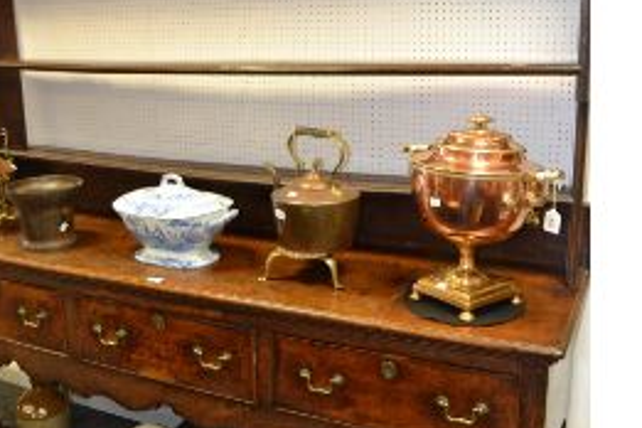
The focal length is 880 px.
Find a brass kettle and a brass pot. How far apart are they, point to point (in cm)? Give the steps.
Brass kettle: pixel (313, 207), depth ≈ 190.3 cm
Brass pot: pixel (473, 207), depth ≈ 175.3 cm
Difference in the image plane ≈ 31.4 cm
Depth difference = 190.3 - 175.3 = 15.0 cm
Straight-line distance = √(difference in the image plane² + depth difference²) = √(31.4² + 15.0²) = 34.8 cm
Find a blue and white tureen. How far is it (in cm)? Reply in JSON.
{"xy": [175, 222], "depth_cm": 204.6}
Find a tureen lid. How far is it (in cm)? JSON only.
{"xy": [170, 200], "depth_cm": 210.3}
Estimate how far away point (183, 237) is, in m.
2.066
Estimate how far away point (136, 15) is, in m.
2.580
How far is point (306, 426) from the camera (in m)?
1.883
